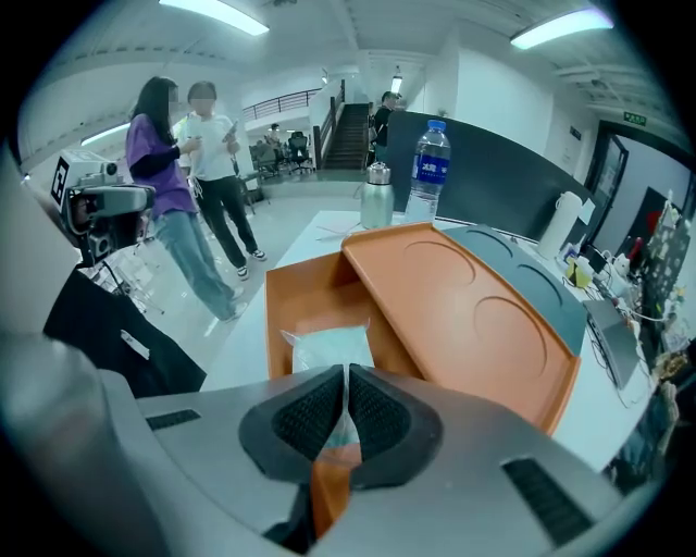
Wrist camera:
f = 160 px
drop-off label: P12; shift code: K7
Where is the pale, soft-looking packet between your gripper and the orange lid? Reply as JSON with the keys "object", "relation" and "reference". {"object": "pale packet", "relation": "in", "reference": "orange box"}
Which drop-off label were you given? The drop-off label is P12.
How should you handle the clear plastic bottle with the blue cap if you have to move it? Grip it gently around the middle and keep it upright so the thin plastic isn't crushed and it doesn't tip over.
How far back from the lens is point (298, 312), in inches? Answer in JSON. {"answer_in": 7.8}
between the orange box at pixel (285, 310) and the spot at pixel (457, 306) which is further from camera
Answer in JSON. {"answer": "orange box"}
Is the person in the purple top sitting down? No, the person in the purple top is standing.
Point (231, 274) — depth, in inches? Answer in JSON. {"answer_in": 54.7}
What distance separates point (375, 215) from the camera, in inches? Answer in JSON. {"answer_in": 13.3}
